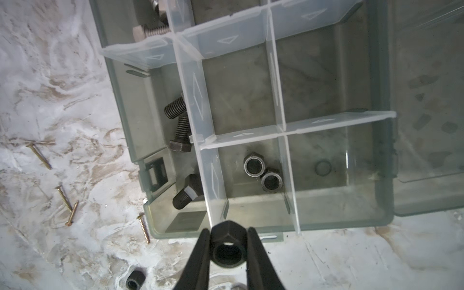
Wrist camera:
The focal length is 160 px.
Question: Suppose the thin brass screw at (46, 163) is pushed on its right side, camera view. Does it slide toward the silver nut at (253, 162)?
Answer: no

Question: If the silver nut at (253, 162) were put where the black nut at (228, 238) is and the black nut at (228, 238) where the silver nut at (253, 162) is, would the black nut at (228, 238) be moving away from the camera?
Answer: yes

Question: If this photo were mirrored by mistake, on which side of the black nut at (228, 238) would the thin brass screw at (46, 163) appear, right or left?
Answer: right

